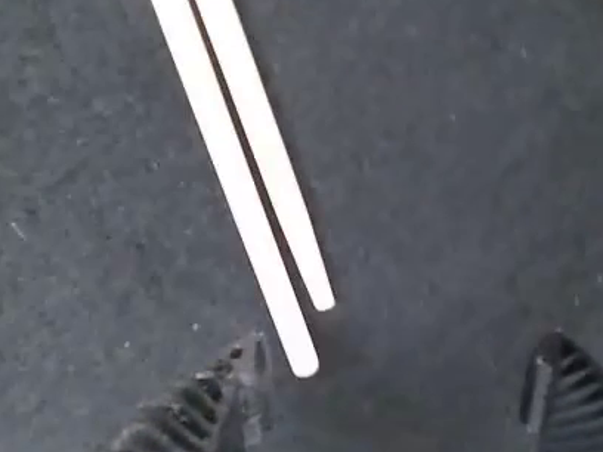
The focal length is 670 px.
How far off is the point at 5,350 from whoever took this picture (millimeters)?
134 mm
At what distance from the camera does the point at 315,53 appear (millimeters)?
130 mm
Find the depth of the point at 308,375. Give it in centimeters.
14.6 cm
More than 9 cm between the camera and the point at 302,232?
yes
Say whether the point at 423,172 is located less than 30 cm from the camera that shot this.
yes
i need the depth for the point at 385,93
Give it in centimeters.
13.4 cm
